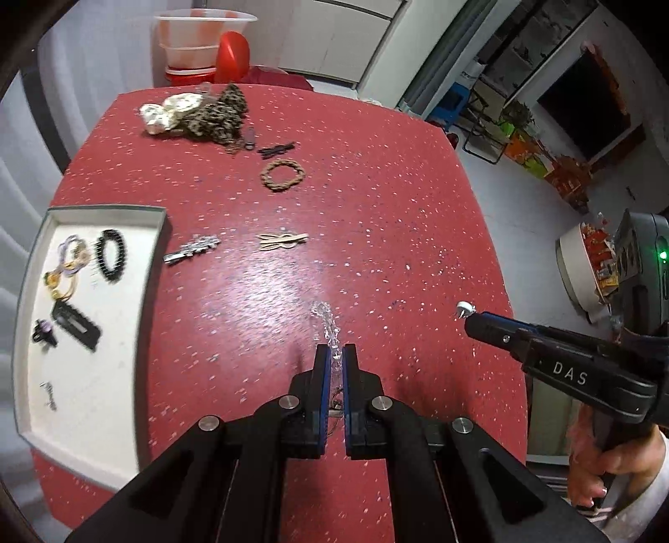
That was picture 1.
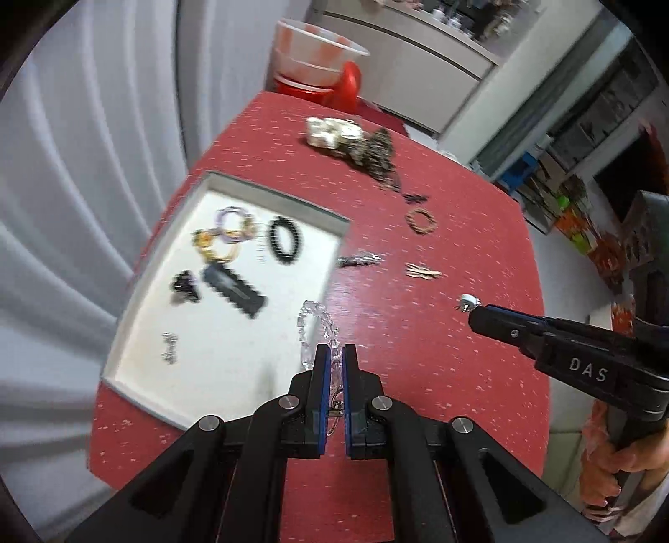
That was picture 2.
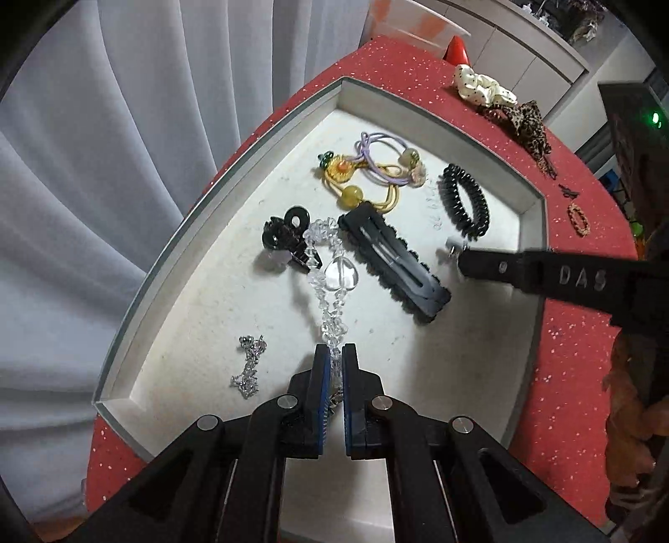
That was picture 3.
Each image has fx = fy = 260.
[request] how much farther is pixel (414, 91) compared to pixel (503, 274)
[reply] Looks like 11.9 cm.
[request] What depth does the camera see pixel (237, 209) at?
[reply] Estimated at 15.0 cm.
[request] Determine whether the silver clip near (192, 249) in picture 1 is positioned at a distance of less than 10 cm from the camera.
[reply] nope
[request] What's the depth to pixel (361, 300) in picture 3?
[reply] It's about 14.5 cm away.
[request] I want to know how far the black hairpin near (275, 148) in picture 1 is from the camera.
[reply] Depth: 32.5 cm.
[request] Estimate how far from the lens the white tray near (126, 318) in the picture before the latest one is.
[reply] 20.9 cm from the camera.
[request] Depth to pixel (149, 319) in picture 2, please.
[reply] 23.7 cm, roughly.
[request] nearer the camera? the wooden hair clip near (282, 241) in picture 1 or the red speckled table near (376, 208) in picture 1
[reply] The wooden hair clip is nearer the lens.
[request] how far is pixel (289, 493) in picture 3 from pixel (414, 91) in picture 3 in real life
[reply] The distance is about 39.4 cm.
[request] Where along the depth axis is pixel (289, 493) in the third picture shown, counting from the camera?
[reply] The camera is 10.7 cm from pixel (289, 493) in the third picture shown.
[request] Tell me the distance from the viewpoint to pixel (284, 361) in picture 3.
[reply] Looks like 13.0 cm.
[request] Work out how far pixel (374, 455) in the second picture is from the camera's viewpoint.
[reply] Roughly 6.1 cm.
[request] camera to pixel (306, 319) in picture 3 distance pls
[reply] It's 13.8 cm away.
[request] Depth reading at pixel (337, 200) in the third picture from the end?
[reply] 32.7 cm, roughly.
